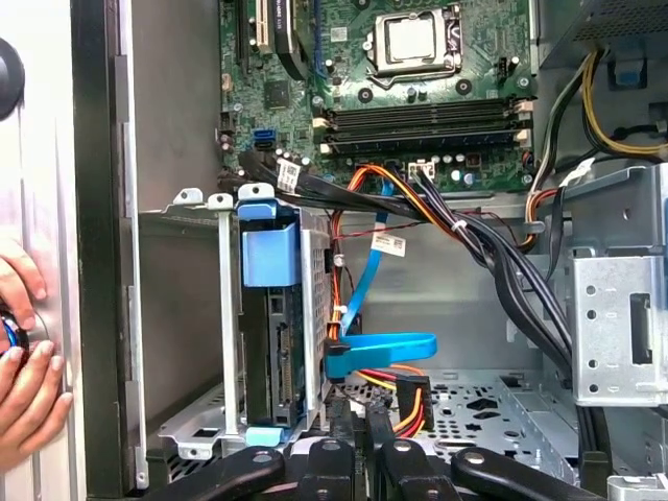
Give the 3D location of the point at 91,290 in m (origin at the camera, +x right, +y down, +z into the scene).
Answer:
(-0.110, 0.016, 0.188)

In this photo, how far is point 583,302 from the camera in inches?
6.56

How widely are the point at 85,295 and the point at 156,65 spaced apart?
0.153 m

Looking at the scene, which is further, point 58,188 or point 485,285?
point 58,188

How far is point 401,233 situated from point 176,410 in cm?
20.9

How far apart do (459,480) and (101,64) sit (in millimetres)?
215

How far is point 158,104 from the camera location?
25.8 cm

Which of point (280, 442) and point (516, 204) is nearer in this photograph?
point (280, 442)

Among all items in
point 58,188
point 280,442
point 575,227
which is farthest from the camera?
point 58,188

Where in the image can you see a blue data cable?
[386,350]

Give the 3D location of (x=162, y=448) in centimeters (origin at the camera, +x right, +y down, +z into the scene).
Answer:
(-7.9, 8.9, 19.1)

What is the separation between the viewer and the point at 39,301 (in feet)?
1.277

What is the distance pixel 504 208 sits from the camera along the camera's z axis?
316 mm

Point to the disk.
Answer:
[281,334]

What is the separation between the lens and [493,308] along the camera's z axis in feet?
1.081

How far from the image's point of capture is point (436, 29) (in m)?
0.312

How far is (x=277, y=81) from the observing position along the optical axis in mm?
334

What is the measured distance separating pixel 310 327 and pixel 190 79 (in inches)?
8.25

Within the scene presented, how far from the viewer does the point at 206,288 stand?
1.023 ft
